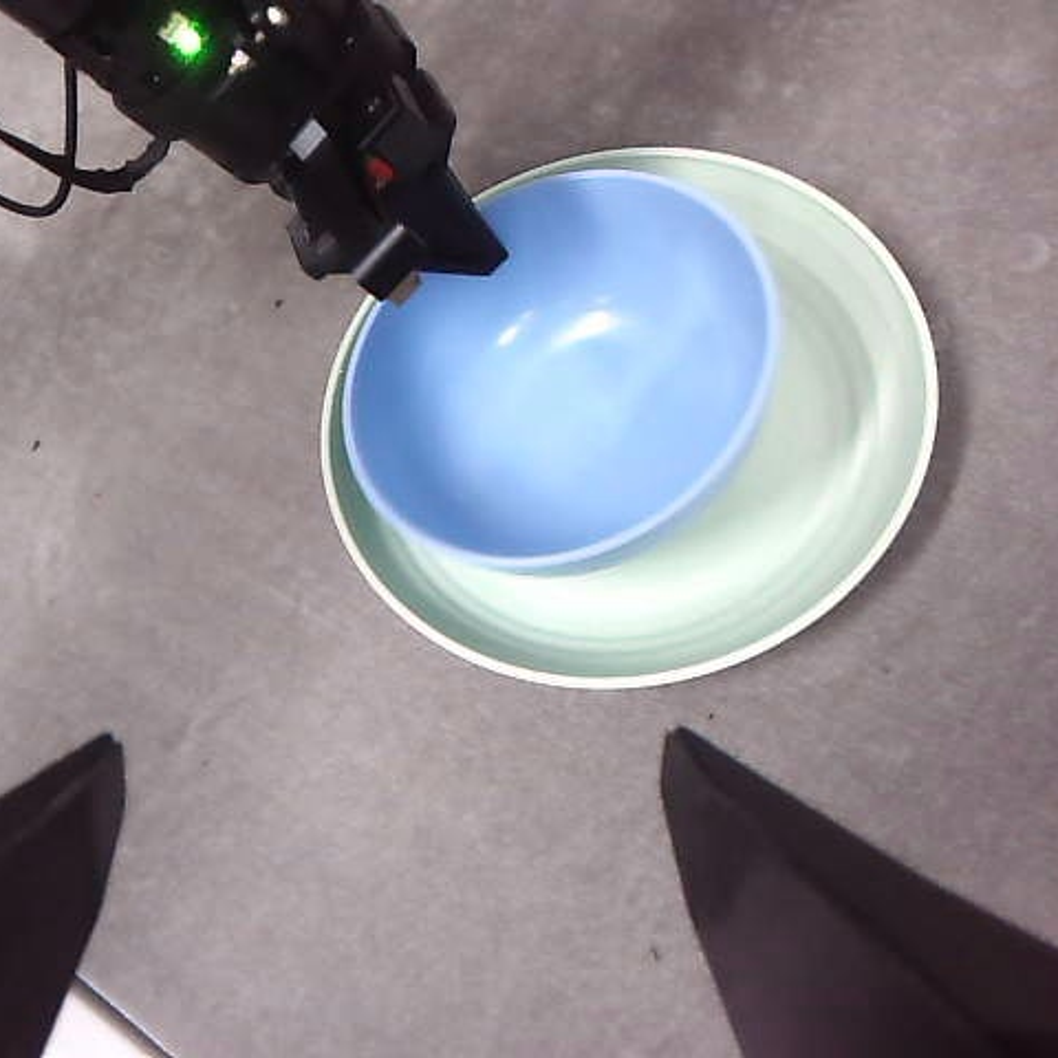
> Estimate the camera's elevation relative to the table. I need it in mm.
327 mm
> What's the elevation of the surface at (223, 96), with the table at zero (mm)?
143 mm
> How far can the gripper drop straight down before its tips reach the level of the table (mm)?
207 mm
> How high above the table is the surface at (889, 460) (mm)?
17 mm
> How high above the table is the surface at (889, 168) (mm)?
0 mm
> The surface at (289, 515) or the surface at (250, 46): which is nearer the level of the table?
the surface at (289, 515)
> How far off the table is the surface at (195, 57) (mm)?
154 mm
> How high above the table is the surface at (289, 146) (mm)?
120 mm
